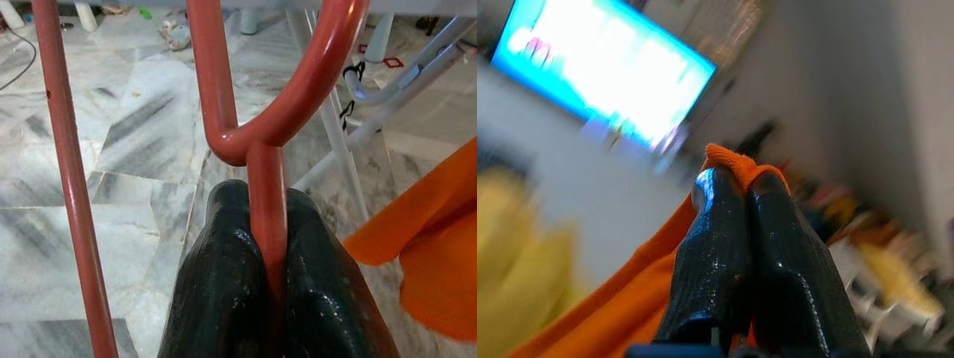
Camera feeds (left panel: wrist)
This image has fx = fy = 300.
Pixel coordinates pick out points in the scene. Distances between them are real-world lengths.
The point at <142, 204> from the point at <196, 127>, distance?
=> around 35.8 cm
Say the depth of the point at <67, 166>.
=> around 13.2 cm
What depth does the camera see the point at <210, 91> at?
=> around 7.1 cm
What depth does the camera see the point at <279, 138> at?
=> around 6.2 cm
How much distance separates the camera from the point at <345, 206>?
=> around 88.8 cm
